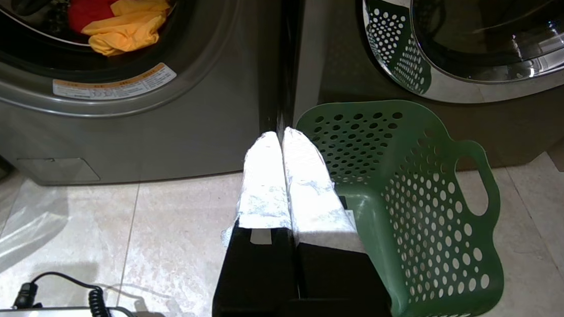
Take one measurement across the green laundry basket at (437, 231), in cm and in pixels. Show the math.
Real span ≈ 38.0 cm
Endpoints: (371, 102), (480, 314)
Span in the image = sqrt((480 - 371)^2 + (314 - 102)^2) = 238 px
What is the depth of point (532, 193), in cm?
84.3
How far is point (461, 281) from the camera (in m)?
0.534
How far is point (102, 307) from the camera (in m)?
0.484
